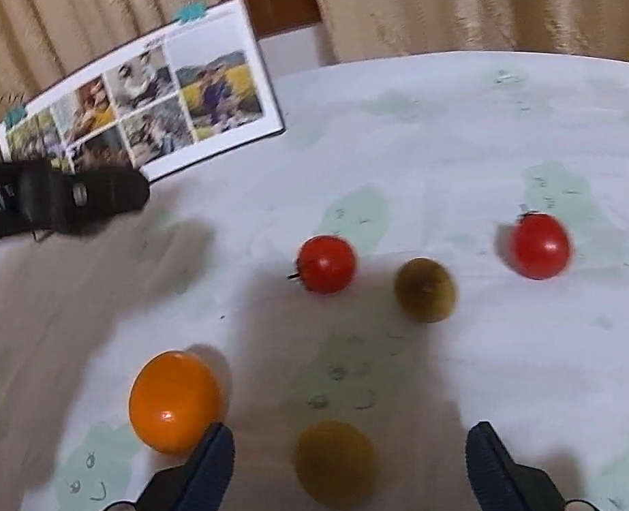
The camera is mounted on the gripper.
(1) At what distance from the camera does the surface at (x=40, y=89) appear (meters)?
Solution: 0.681 m
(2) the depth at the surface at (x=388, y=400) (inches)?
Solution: 5.6 in
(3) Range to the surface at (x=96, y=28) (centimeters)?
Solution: 57.0 cm
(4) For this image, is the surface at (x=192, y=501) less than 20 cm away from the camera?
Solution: yes
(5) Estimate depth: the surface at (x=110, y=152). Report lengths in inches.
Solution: 14.5 in
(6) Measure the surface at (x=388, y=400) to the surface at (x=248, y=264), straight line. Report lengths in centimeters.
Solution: 11.9 cm
